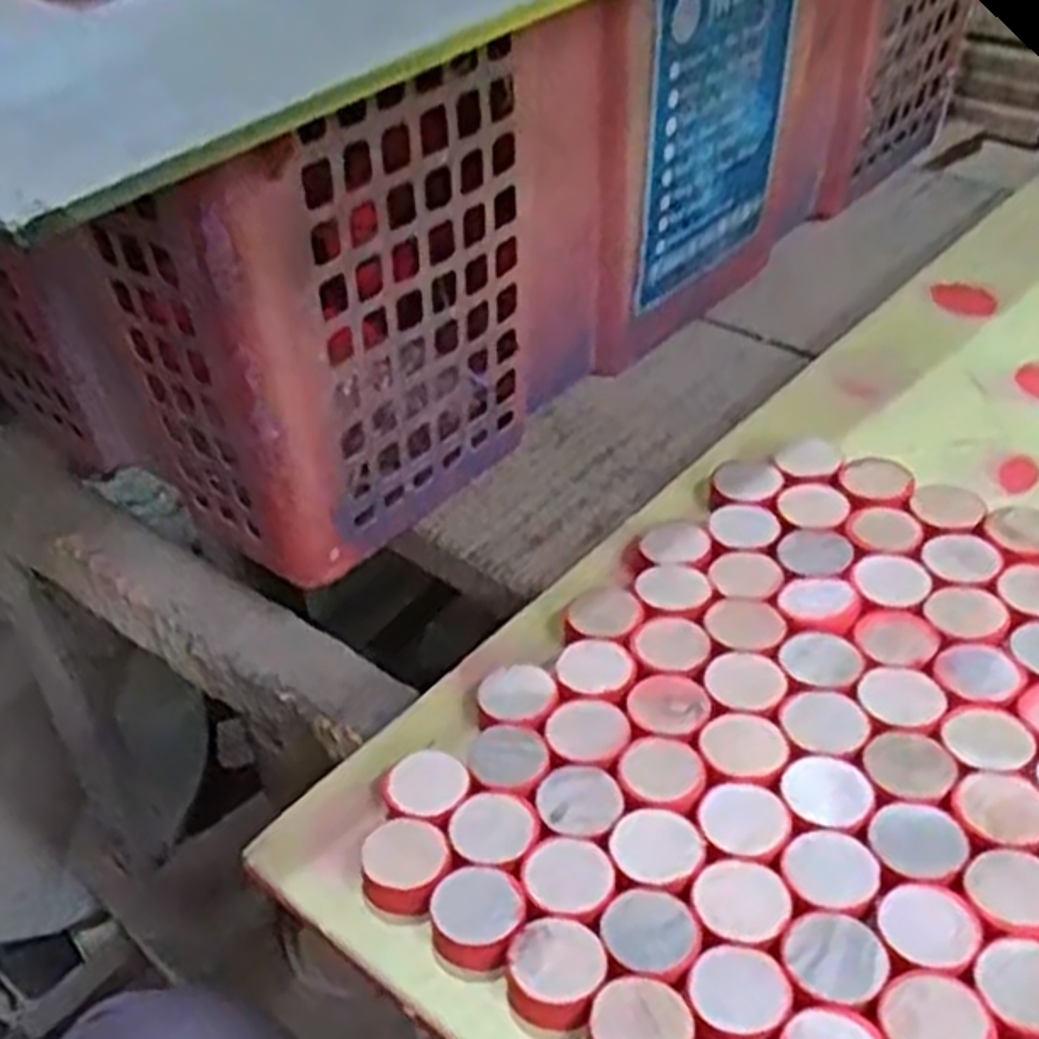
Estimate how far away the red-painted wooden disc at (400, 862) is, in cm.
28.8
